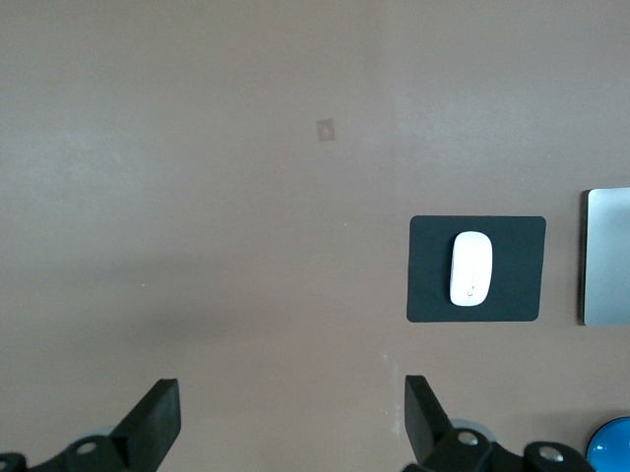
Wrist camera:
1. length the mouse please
11.4 centimeters
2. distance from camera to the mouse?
55.9 centimeters
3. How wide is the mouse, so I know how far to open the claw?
6.1 centimeters
